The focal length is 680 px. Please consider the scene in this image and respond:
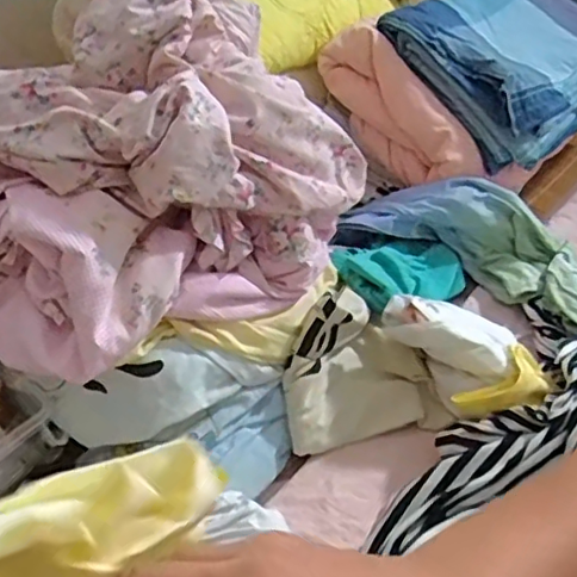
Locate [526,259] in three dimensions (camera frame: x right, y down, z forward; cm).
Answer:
(32.0, -3.9, 90.3)

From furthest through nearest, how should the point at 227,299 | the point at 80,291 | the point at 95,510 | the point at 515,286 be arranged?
the point at 515,286, the point at 227,299, the point at 80,291, the point at 95,510

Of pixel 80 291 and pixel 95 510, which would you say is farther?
pixel 80 291

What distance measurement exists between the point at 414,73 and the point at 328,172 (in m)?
0.30

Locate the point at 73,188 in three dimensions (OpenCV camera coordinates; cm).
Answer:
(-20.4, -9.5, 64.3)

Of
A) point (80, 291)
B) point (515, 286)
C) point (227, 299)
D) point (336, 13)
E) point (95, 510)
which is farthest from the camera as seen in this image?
point (336, 13)

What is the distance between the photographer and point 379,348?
31.07 inches

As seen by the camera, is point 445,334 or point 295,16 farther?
point 295,16

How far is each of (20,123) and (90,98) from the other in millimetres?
72

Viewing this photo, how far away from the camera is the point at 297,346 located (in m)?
0.73

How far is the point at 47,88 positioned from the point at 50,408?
0.32 meters

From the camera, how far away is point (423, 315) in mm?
734

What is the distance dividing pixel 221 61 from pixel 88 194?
209mm

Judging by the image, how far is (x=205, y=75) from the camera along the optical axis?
2.205ft

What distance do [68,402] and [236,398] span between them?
170 mm

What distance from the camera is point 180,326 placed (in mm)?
680

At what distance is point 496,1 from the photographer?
3.499 ft

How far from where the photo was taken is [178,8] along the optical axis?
671mm

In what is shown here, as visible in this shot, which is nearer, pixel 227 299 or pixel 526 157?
pixel 227 299

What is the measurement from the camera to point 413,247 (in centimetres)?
90.5

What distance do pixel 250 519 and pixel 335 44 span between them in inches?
25.02

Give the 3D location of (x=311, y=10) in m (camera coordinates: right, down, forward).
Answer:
(0.033, -0.400, 0.951)

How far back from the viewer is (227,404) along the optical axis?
71.7cm
